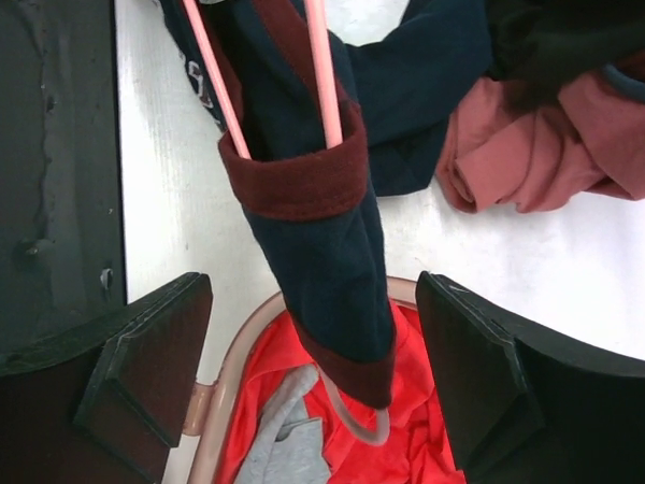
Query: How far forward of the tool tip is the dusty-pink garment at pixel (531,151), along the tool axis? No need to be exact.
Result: 23cm
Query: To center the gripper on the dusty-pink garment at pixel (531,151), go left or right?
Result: right
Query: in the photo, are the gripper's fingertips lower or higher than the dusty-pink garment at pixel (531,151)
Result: lower
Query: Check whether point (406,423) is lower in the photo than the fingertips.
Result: yes
